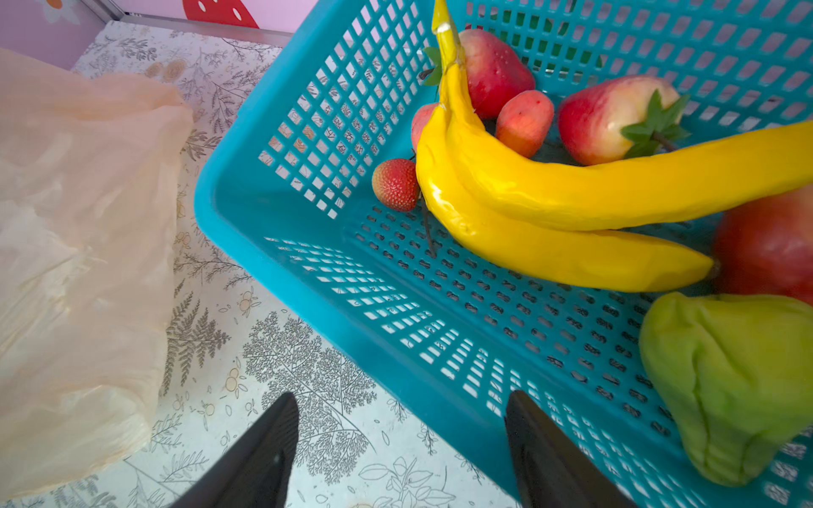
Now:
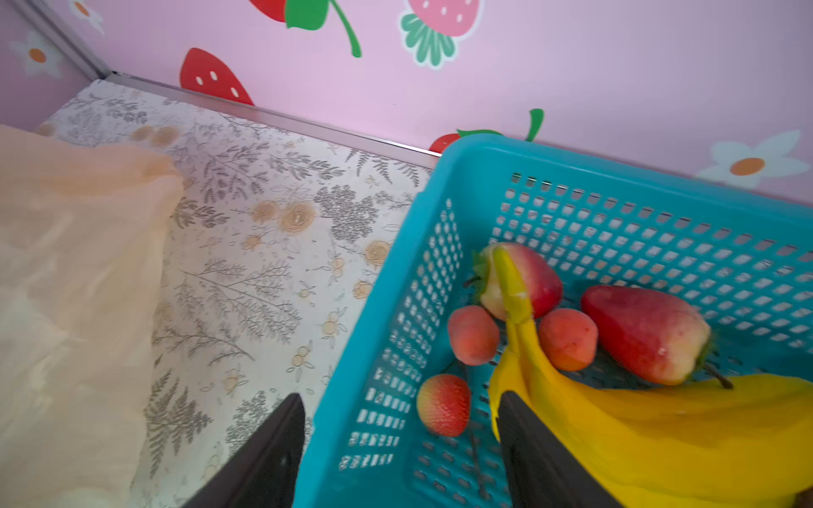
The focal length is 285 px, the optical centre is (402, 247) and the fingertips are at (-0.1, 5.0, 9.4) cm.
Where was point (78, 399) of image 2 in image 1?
[96, 310]
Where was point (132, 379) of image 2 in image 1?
[149, 296]
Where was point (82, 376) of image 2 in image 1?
[99, 290]
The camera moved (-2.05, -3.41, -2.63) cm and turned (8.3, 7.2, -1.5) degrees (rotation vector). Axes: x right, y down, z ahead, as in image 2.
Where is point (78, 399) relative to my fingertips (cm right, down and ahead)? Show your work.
Same point in image 1: (96, 310)
Lens distortion: small
With the camera's turn undone = (96, 310) rotated by (-8.3, -7.2, 1.5) degrees = (-15, 360)
Shift in x = -15 − 78 = -93 px
Pixels from centre = -15 − 402 = -417 px
Depth = (focal length × move right − pixels from centre × move ahead) / shift = (285 × (-2.05) − (-417) × (-2.63)) / (-93) = (-584.25 − 1096.71) / (-93) = -1680.96 / (-93) = 18.1 cm
Right of the camera ≈ -20.6 cm
Down from the camera ≈ 9.1 cm
From the fingertips = (right, down, depth) − fingertips = (-20.6, 9.1, 18.1) − (-0.1, 5.0, 9.4) = (-20.5, 4.1, 8.7) cm
Between the fingers? no
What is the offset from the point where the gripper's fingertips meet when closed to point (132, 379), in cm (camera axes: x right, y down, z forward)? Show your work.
Same point in image 1: (149, 296)
Lens distortion: small
With the camera's turn undone = (149, 296) rotated by (-8.3, -7.2, 1.5) degrees = (62, 342)
Shift in x = 62 − 132 = -70 px
Pixels from centre = 62 − 402 = -340 px
Depth = (focal length × move right − pixels from centre × move ahead) / shift = (285 × (-2.05) − (-340) × (-2.63)) / (-70) = (-584.25 − 894.2) / (-70) = -1478.45 / (-70) = 21.1 cm
Right of the camera ≈ -20.0 cm
Down from the camera ≈ 9.2 cm
From the fingertips = (right, down, depth) − fingertips = (-20.0, 9.2, 21.1) − (-0.1, 5.0, 9.4) = (-19.9, 4.2, 11.7) cm
Between the fingers? no
